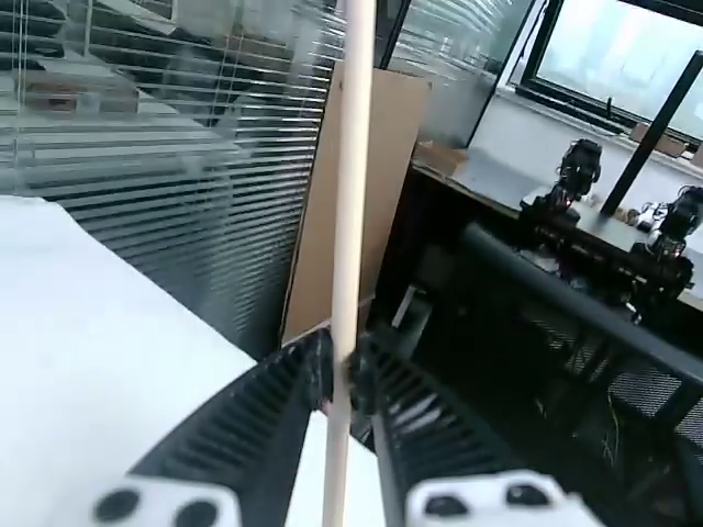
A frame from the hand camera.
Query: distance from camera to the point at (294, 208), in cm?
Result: Approximately 123.9 cm.
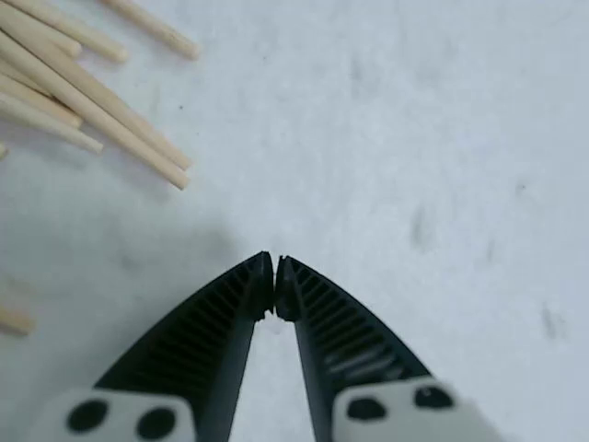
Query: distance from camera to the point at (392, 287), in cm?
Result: Approximately 18.7 cm.
